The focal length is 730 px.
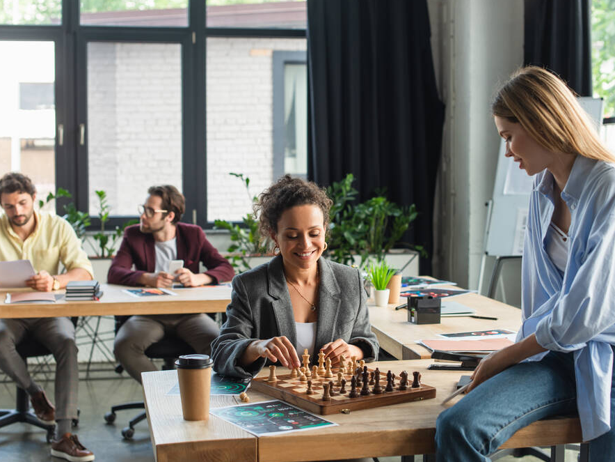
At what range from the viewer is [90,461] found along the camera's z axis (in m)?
3.36

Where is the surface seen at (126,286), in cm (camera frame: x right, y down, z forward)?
(-95, 29, 385)

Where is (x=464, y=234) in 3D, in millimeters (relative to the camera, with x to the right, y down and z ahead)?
(1155, 26, 5386)

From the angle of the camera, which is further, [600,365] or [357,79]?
[357,79]

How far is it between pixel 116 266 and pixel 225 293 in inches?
30.2

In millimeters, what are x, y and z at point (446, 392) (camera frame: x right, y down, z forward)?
(320, 372, 1686)

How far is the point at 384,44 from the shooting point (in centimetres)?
566

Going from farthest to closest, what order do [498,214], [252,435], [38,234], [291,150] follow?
[291,150] → [498,214] → [38,234] → [252,435]

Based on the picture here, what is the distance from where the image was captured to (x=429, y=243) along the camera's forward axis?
18.5 feet

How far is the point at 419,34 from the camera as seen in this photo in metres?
5.64

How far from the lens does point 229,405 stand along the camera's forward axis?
5.18 ft

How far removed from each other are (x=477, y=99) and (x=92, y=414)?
333 centimetres

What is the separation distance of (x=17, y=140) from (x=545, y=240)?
469cm

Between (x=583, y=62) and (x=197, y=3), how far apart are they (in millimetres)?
2849

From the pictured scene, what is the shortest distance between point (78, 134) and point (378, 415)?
4.60 metres

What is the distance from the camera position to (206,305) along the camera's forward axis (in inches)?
133

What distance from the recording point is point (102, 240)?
16.9 ft

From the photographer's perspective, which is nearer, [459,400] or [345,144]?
[459,400]

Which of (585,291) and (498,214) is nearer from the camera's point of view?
(585,291)

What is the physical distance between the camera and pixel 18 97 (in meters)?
5.49

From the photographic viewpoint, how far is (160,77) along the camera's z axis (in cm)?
565

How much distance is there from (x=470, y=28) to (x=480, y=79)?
367 mm

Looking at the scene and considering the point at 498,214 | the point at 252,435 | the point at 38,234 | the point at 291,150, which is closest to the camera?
the point at 252,435
